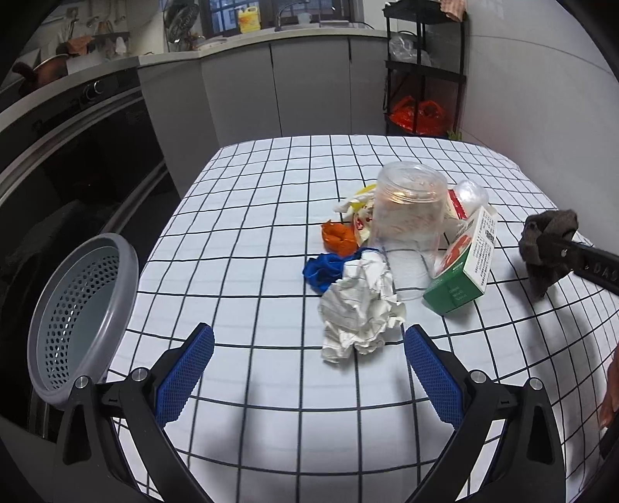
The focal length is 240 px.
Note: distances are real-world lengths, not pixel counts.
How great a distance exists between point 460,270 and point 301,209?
0.644 ft

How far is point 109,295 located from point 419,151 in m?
0.643

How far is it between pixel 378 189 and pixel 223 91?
116.9 centimetres

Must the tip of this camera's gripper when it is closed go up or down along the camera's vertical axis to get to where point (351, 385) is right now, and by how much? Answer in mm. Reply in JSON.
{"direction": "down", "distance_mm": 52}

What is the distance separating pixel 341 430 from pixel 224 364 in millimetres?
98

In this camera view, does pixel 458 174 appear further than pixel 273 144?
No

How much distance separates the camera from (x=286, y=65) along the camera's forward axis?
0.815 meters

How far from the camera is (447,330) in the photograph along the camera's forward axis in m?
0.162

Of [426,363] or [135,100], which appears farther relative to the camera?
[135,100]

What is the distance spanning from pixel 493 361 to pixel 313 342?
15.1 centimetres

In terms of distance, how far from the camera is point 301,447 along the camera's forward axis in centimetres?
11.7

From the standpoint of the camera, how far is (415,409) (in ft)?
0.410

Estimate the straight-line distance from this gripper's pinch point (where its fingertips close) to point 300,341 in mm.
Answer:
50

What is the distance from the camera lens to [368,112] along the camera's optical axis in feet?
3.214

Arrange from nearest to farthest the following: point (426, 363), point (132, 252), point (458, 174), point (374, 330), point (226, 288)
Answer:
point (426, 363)
point (374, 330)
point (226, 288)
point (132, 252)
point (458, 174)

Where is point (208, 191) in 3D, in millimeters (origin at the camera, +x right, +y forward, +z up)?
(-161, 342, 107)

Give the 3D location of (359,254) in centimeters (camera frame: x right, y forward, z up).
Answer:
(3.6, 17.1, 0.3)

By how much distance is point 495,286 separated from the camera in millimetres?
181

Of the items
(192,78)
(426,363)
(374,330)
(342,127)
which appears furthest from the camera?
(342,127)

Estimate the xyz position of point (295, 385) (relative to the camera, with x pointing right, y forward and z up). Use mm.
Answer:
(-10, 148, -88)

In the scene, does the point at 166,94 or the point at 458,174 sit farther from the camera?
the point at 166,94

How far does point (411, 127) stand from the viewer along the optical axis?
0.722 m

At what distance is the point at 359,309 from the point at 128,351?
0.210 m

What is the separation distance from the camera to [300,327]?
0.180 meters

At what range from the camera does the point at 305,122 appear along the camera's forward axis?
1035 mm

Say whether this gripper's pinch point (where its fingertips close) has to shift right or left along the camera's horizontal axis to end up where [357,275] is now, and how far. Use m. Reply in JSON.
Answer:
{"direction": "right", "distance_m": 0.026}

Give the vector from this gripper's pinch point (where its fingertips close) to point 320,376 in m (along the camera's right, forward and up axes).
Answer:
(0.008, 0.021, -0.047)
